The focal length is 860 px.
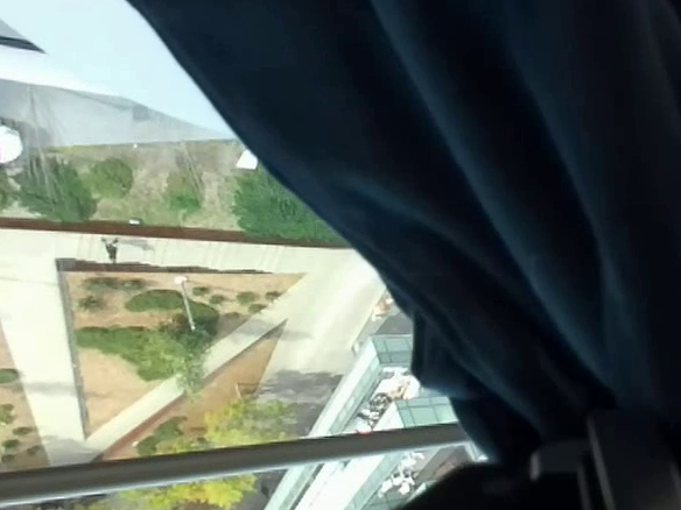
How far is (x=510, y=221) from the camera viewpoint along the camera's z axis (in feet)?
0.466

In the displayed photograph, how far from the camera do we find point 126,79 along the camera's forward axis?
2.685 ft

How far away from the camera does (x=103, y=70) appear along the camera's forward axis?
80.2 centimetres

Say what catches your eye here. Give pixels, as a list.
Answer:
- bunched navy cloth [542,141]

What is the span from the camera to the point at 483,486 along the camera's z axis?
114 mm

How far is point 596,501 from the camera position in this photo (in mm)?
109

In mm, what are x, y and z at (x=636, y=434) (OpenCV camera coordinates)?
(44, 27, 122)

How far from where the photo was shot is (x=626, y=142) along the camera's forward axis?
130 mm

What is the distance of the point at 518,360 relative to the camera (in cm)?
15.0

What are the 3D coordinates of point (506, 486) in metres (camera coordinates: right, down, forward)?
(0.023, 0.032, 0.114)

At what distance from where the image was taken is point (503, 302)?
0.502 feet
